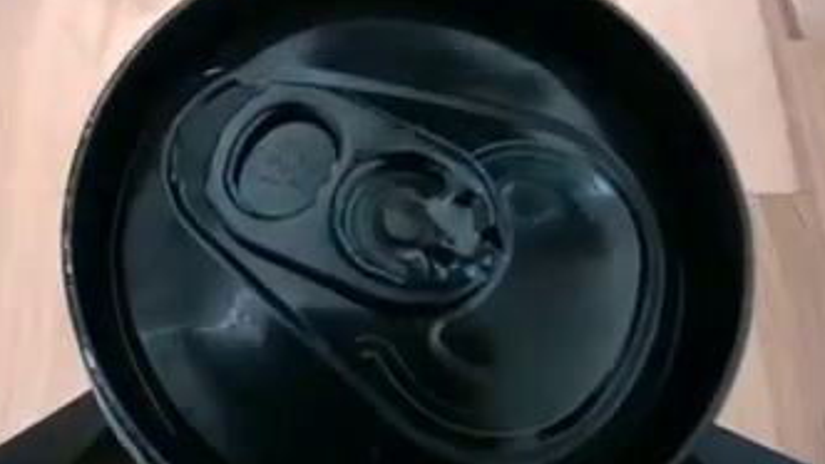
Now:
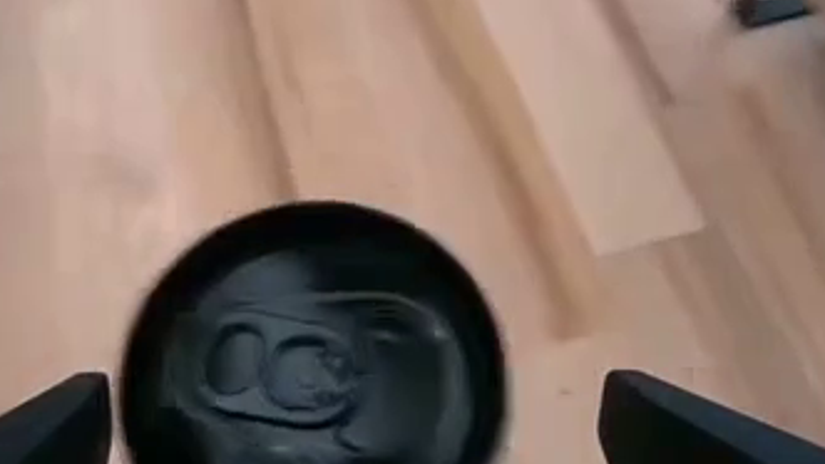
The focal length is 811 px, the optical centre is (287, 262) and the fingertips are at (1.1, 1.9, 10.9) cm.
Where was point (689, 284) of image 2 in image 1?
[763, 254]
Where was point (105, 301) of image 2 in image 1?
[72, 118]
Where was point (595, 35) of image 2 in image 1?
out of view
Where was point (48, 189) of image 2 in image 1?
out of view
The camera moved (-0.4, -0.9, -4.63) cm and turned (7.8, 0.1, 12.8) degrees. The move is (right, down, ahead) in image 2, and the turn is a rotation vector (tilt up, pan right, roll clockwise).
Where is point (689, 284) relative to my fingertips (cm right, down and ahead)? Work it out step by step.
Same point in image 1: (763, 254)
Lens distortion: small
With the camera's turn undone = (763, 254) rotated by (-7.8, -0.1, -12.8) degrees = (759, 259)
Parallax in x = 759 - 689 = 70 px
Pixels from centre = 759 - 287 = 472 px
Depth = (focal length * move right - pixels from centre * move ahead) / parallax = (811 * (-0.4) - 472 * (-4.63)) / 70 = (-324.4 - (-2185.36)) / 70 = 1860.96 / 70 = 26.6 cm
Right of the camera ~ 13.3 cm
Down from the camera ~ 0.7 cm
Offset = (right, down, depth) - fingertips = (13.3, 0.7, 26.6) - (1.1, 1.9, 10.9) = (12.2, -1.2, 15.7) cm
Between the fingers? no
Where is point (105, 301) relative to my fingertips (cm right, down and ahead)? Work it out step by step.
Same point in image 1: (72, 118)
Lens distortion: small
With the camera's turn undone = (72, 118) rotated by (-7.8, -0.1, -12.8) degrees = (59, 279)
Parallax in x = 59 - 105 = -46 px
Pixels from centre = 59 - 287 = -228 px
Depth = (focal length * move right - pixels from centre * move ahead) / parallax = (811 * (-0.4) - (-228) * (-4.63)) / (-46) = (-324.4 - 1055.64) / (-46) = -1380.04 / (-46) = 30.0 cm
Right of the camera = (x - centre x) * depth / focal length = (105 - 287) * 30.0 / 811 = -6.7 cm
Down from the camera = (y - centre y) * depth / focal length = (301 - 262) * 30.0 / 811 = 1.4 cm
Offset = (right, down, depth) - fingertips = (-6.7, 1.4, 30.0) - (1.1, 1.9, 10.9) = (-7.8, -0.5, 19.1) cm
Between the fingers? no
